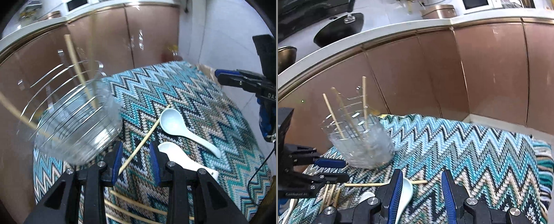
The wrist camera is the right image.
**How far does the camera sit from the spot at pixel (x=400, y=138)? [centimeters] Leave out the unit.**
38.0

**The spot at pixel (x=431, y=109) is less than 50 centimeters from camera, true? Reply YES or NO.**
NO

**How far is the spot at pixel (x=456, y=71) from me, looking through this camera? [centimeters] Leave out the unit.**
90.7

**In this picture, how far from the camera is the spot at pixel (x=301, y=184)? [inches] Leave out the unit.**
5.3

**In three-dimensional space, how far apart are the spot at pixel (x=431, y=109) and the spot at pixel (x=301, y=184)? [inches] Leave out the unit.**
28.5

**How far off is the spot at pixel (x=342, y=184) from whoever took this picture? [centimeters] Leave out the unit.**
28.2

